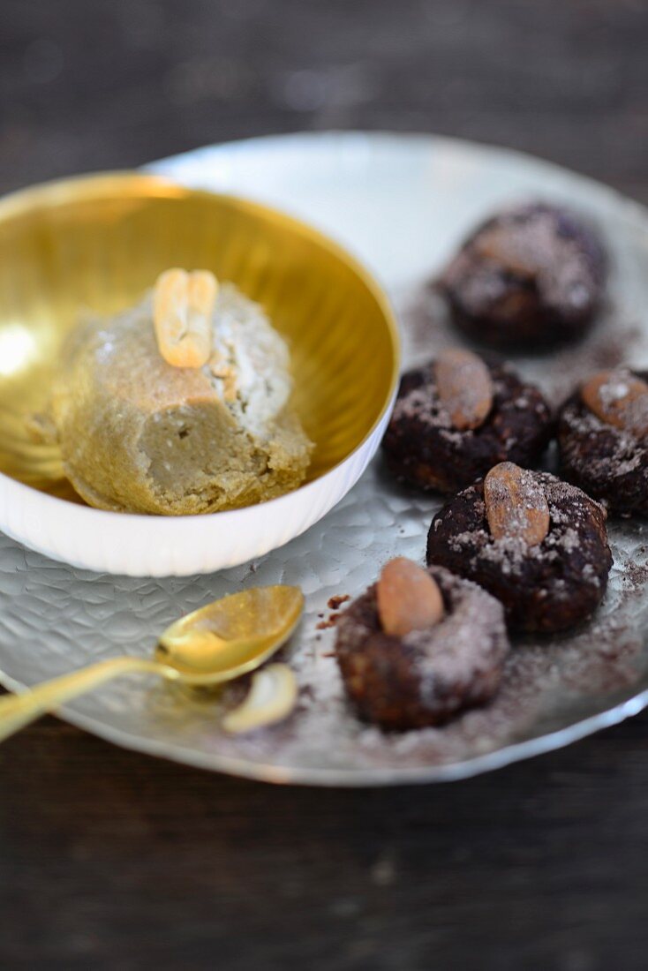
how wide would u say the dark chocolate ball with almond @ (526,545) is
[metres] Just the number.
0.037
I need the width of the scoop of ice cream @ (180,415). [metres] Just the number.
0.054
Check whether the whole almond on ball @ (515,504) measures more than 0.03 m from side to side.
No
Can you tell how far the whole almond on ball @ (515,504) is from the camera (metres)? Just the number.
0.330
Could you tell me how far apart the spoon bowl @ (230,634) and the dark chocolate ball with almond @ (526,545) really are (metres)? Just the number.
0.064
